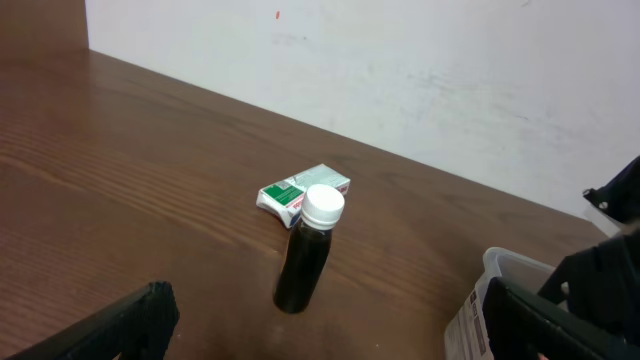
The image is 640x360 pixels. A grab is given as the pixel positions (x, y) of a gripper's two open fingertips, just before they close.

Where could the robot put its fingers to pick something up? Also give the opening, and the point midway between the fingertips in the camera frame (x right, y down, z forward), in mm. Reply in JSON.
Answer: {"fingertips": [[282, 217], [345, 240]], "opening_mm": 51, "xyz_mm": [-6, 37, 247]}

